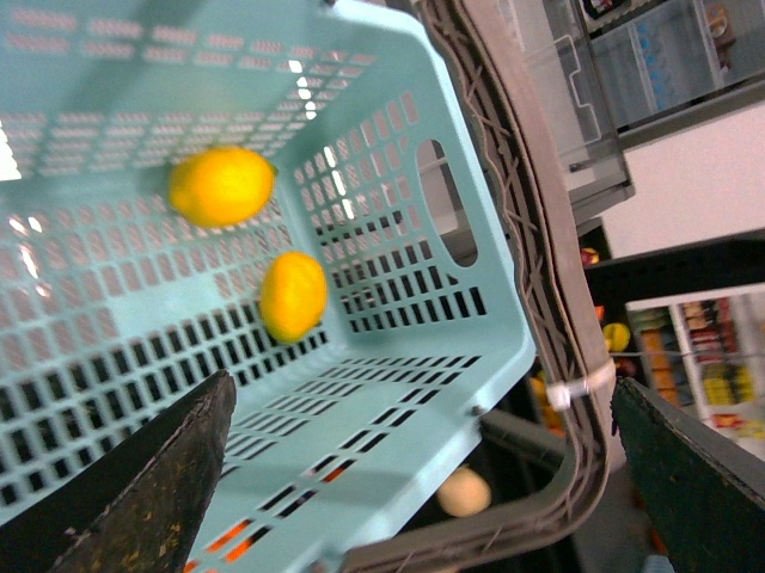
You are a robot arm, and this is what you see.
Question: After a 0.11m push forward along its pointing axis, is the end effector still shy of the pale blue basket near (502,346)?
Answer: Yes

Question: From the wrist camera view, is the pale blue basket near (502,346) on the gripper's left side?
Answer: No

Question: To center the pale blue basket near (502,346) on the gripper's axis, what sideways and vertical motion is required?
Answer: Right: 0.086m, down: 0.155m

